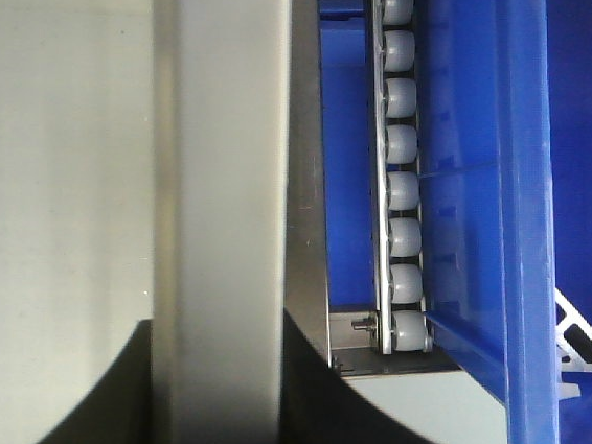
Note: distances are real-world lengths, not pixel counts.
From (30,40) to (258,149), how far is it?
10.70 inches

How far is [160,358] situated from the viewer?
0.08 m

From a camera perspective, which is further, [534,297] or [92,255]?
[92,255]

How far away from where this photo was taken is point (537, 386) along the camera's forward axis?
0.661 ft

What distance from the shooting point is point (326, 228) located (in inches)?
13.15

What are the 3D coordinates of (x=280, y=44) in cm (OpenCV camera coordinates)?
(-0.2, -2.3, 6.7)

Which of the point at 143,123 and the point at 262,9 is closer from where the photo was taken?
the point at 262,9

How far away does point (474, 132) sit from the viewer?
0.893 feet

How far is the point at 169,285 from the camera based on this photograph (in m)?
0.07

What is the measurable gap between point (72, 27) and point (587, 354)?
334 mm

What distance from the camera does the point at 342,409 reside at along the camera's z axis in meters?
0.08

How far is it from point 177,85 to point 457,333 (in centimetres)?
28.9

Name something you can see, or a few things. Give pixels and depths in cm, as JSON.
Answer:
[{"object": "blue bin", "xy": [484, 181], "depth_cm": 25.3}]

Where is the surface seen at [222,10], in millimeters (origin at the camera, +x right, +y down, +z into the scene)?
(-9, -27, 65)

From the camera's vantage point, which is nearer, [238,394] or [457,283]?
[238,394]

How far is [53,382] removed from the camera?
29.3 centimetres

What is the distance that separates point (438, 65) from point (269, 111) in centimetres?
29.5

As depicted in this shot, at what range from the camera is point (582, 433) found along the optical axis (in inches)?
8.66
